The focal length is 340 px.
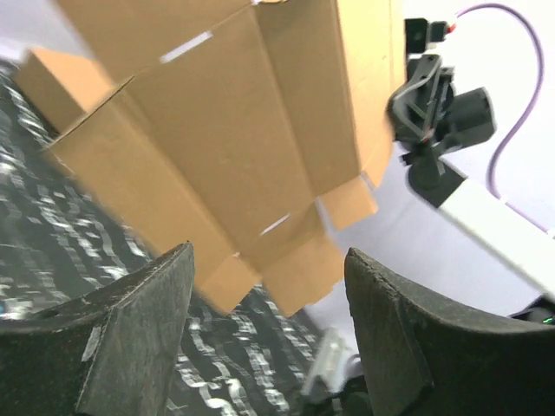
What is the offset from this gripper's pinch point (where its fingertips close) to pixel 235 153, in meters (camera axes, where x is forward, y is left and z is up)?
(0.085, 0.023, 0.058)

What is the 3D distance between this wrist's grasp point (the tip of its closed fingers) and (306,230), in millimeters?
181

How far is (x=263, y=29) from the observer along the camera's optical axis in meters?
0.192

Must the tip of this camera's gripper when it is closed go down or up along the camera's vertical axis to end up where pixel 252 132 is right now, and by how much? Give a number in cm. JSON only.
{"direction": "up", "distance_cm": 7.2}

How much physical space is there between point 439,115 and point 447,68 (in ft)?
0.180

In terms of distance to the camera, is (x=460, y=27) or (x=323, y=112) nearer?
(x=323, y=112)

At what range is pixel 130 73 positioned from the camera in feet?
0.588

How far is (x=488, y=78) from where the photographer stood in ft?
2.162

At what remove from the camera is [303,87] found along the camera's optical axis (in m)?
0.226

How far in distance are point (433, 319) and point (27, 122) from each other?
573 millimetres

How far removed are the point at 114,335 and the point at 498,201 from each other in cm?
48.6

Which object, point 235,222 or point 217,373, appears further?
point 217,373

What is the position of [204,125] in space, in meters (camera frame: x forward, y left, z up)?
(0.211, 0.042, 0.053)

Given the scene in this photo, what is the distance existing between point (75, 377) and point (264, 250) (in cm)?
25.5

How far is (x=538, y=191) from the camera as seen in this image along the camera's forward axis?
2.150 feet

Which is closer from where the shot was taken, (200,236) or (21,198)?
(200,236)

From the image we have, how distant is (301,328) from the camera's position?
2.350ft

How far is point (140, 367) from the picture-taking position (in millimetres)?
91

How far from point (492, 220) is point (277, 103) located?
35.9 cm

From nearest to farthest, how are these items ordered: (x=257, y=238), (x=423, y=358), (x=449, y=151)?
(x=423, y=358), (x=257, y=238), (x=449, y=151)

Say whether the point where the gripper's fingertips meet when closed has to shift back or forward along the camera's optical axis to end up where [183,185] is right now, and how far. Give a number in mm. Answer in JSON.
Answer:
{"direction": "forward", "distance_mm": 84}

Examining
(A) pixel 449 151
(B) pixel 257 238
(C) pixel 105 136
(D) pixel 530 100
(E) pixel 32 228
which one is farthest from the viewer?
(D) pixel 530 100

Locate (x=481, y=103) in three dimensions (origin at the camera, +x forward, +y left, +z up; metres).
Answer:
(0.430, -0.269, 0.137)

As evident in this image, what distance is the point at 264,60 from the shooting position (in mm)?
205

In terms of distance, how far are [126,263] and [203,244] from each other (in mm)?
244

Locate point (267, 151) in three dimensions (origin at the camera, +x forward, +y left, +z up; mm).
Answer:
(246, 3, 43)

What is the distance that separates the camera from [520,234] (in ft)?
1.381
